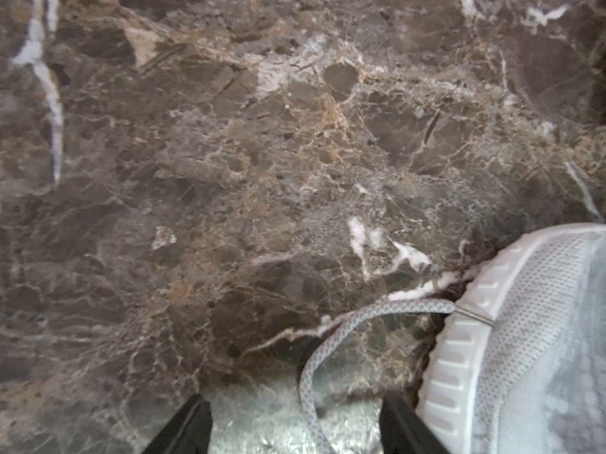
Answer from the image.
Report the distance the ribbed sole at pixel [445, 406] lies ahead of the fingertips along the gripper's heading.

roughly 0.015m

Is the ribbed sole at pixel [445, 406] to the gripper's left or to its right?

right

